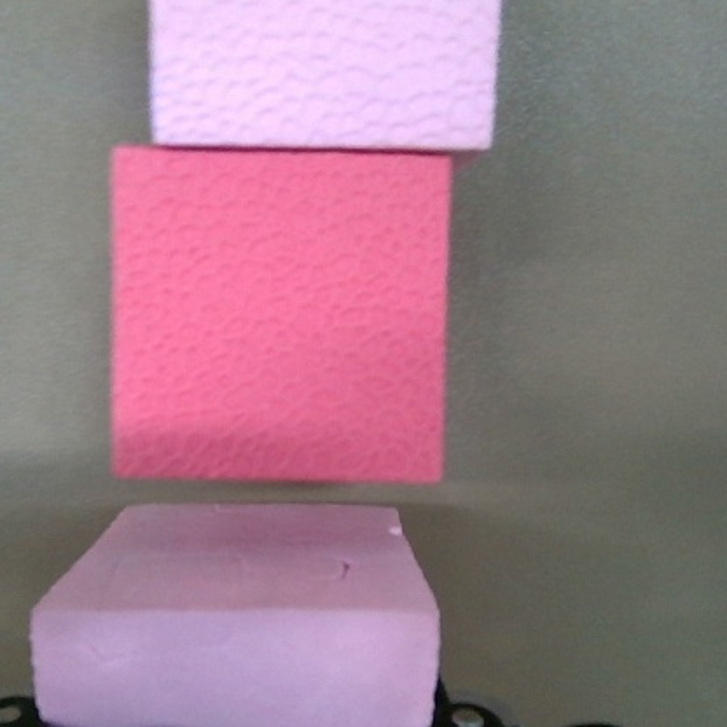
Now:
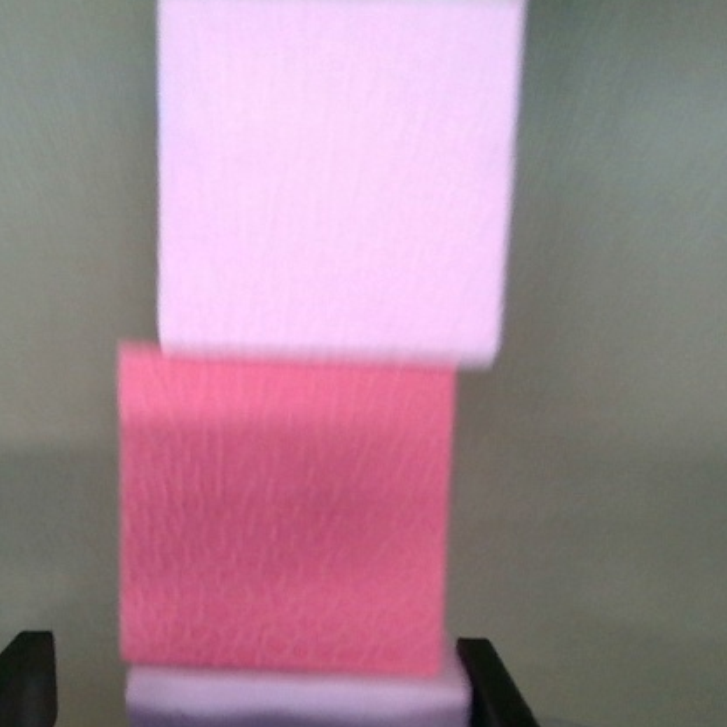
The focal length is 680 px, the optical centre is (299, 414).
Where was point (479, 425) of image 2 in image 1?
[466, 220]
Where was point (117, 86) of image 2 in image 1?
out of view
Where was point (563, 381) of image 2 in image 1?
[549, 171]
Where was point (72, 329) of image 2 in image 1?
[39, 133]
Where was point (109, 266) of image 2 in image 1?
[75, 62]
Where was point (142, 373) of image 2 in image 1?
moved
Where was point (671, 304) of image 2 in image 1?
[655, 86]
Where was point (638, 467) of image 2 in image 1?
[626, 259]
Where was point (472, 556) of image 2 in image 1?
[463, 360]
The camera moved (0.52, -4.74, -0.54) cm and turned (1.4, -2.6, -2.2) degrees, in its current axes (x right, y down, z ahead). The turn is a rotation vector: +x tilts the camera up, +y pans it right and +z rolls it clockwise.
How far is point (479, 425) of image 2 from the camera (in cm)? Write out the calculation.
In image 1: (466, 220)
Lens distortion: small
Without the rotation = (466, 220) rotated by (-1.4, 2.6, 2.2) degrees = (505, 243)
Shift in y = 243 − 425 = -182 px
Pixels from centre = 243 − 414 = -171 px
Depth = (focal length × move down − pixels from centre × move ahead) ÷ shift = (680 × (-4.74) − (-171) × (-0.54)) ÷ (-182) = (-3223.2 − 92.34) ÷ (-182) = -3315.54 ÷ (-182) = 18.2 cm
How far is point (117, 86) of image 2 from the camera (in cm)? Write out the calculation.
In image 1: out of view, so can't triangulate
Estimated depth ≈ 17.2 cm
